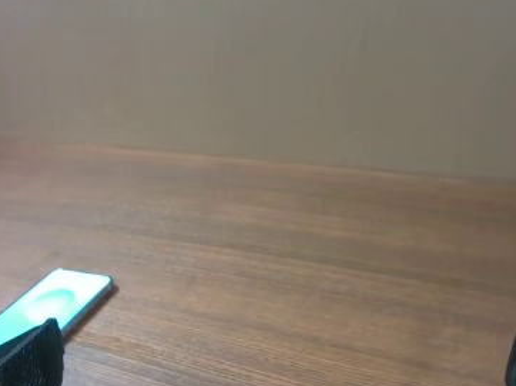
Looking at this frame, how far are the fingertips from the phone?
36.7 cm
